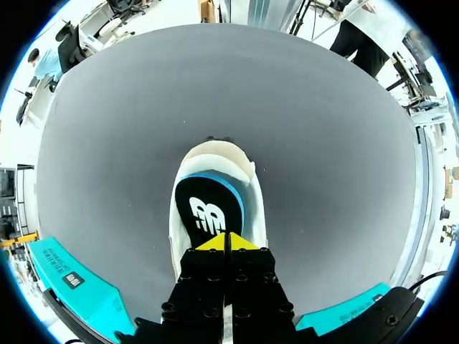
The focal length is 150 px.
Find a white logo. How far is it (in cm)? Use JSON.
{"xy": [211, 216], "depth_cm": 12.0}
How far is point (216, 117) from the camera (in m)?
0.216
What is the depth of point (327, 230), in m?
0.209
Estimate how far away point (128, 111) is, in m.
0.218
